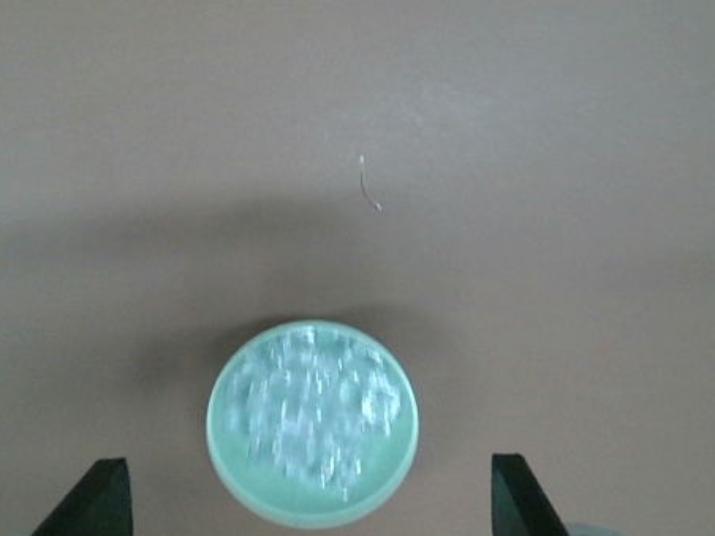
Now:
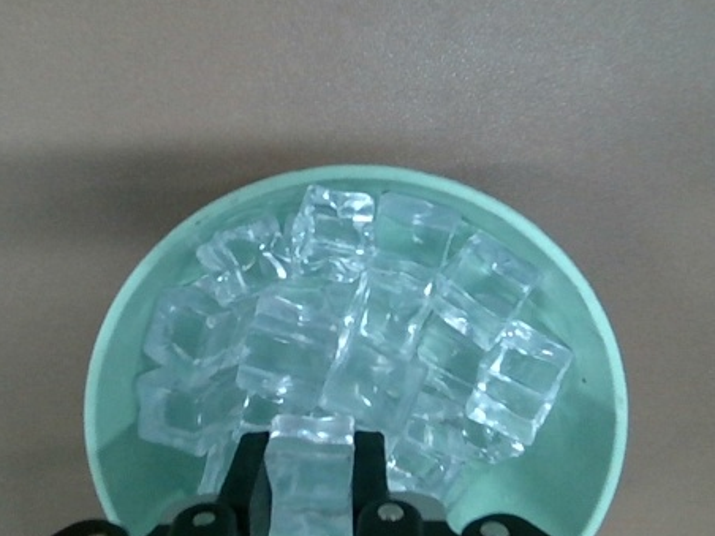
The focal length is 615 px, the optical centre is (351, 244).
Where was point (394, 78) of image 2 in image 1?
[322, 272]
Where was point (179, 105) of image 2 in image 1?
[230, 290]
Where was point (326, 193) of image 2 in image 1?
[294, 332]
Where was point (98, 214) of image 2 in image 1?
[195, 339]
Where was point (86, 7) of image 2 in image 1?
[188, 252]
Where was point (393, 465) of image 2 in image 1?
[331, 440]
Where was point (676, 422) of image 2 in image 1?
[468, 416]
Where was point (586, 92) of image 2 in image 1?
[406, 272]
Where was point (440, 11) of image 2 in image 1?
[339, 243]
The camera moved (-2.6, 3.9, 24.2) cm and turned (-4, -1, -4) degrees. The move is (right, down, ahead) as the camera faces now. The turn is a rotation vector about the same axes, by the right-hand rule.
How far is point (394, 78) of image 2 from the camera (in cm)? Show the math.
Match in image 1: (322, 272)
Lens distortion: small
Corrected for the turn = (322, 272) rotated by (4, 1, 4) degrees = (332, 227)
Shift in y = 227 − 78 = 149 px
Pixels from centre = 227 − 244 = -17 px
Depth = (focal length × move down − pixels from centre × move ahead) / shift = (615 × 3.9 − (-17) × 24.2) / 149 = (2398.5 − (-411.4)) / 149 = 2809.9 / 149 = 18.9 cm
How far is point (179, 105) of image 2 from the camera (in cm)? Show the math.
Match in image 1: (230, 290)
Lens distortion: small
Corrected for the turn = (230, 290) rotated by (4, 1, 4) degrees = (240, 239)
Shift in y = 239 − 105 = 134 px
Pixels from centre = 239 − 244 = -5 px
Depth = (focal length × move down − pixels from centre × move ahead) / shift = (615 × 3.9 − (-5) × 24.2) / 134 = (2398.5 − (-121)) / 134 = 2519.5 / 134 = 18.8 cm
